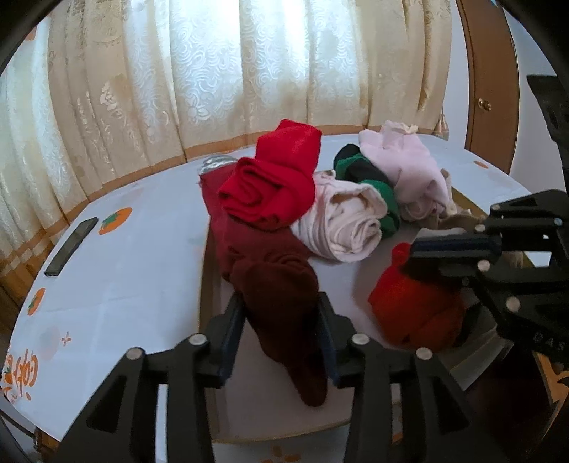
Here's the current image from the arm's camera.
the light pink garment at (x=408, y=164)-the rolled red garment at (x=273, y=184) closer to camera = rolled red garment
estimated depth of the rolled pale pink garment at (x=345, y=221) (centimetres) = 15.0
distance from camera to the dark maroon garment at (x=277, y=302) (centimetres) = 9.8
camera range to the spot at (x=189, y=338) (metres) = 0.075
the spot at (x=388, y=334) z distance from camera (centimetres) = 11.4
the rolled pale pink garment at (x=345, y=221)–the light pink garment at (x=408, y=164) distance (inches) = 4.1
